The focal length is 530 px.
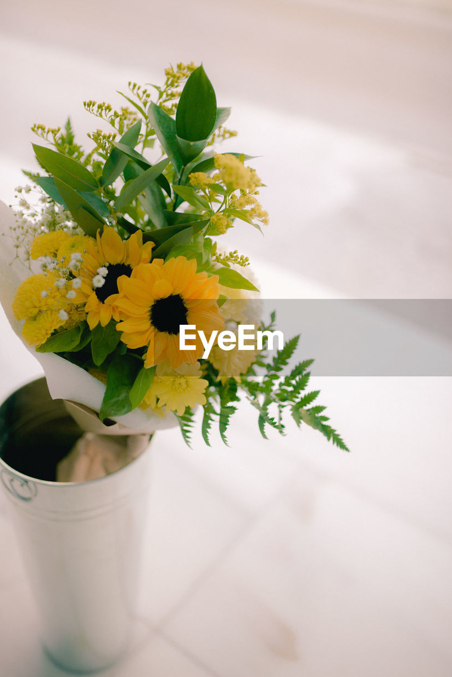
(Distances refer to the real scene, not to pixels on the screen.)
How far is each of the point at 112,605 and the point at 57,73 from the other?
15.2ft

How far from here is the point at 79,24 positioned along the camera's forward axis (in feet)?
17.3

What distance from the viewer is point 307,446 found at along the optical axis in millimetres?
1480

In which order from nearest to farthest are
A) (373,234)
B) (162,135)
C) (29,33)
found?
(162,135) → (373,234) → (29,33)

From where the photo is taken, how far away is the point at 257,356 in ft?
2.22

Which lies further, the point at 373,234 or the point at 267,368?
the point at 373,234

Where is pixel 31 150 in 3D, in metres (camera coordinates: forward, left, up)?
(3.00, 1.10, 1.07)

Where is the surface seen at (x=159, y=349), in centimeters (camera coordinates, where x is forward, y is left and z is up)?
(56, 7, -1)

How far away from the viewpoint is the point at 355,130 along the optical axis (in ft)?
12.2

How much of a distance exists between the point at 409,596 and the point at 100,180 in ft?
3.42

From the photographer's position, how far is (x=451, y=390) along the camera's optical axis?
5.61 feet

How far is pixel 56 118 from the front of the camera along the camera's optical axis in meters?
3.71

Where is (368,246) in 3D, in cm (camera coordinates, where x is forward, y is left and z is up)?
(259, -70, 45)

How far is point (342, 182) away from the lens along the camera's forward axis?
10.2 feet

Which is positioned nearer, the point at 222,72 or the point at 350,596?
the point at 350,596

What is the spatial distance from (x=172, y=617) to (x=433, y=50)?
14.8 ft

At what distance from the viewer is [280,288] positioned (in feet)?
6.92

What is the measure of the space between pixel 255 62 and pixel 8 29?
2649mm

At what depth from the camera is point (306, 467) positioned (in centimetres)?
141

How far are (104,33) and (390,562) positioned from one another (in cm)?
538

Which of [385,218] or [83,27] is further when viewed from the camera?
[83,27]

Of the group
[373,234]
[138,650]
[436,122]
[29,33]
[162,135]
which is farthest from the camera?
[29,33]

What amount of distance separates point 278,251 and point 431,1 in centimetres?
303
